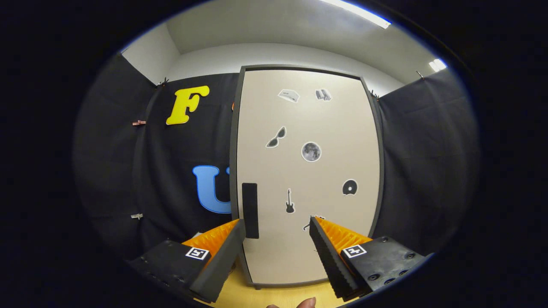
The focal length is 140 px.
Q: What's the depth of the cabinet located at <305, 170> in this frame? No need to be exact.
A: 29 cm.
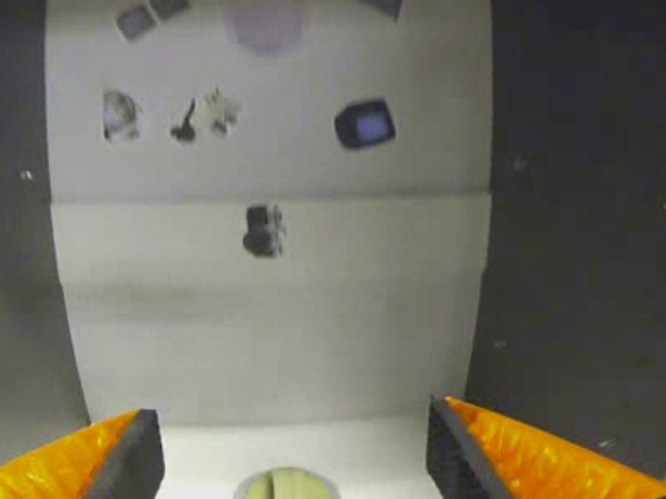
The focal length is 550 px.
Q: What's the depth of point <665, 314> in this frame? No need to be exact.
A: 24 cm.
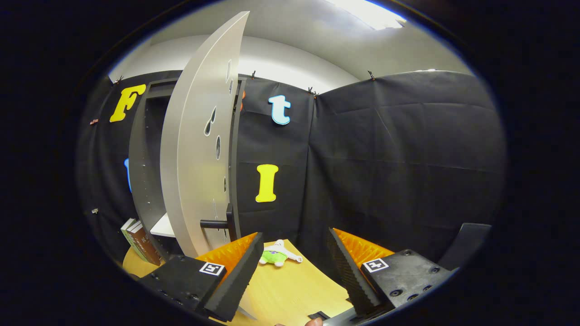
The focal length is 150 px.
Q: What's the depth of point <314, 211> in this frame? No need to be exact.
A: 105 cm.
